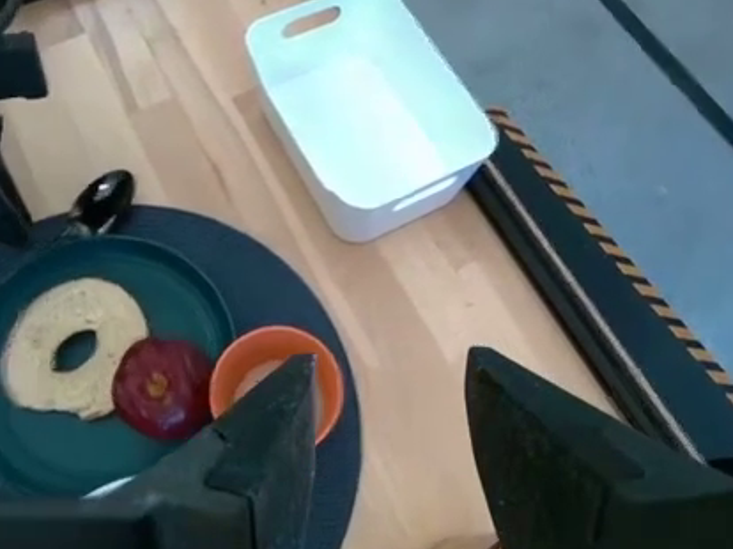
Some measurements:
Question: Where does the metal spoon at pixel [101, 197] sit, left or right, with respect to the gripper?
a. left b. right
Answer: a.

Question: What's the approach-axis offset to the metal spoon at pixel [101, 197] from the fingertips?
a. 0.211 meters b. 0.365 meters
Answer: b.

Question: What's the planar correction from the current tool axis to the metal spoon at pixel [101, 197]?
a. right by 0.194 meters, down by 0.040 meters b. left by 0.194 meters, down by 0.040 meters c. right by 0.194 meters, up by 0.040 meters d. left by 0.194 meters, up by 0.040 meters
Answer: b.

